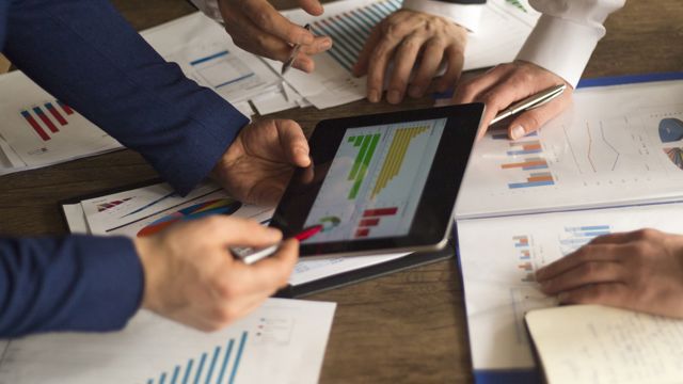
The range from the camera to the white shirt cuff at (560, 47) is 1.3 m.
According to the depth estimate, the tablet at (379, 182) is 1.1 m from the camera.
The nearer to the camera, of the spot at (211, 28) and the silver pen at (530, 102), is the silver pen at (530, 102).
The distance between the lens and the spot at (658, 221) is 1.1 m.
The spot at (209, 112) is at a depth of 1.3 m.
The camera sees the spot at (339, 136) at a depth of 1.2 m.
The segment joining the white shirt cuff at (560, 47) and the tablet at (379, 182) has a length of 0.3 m.
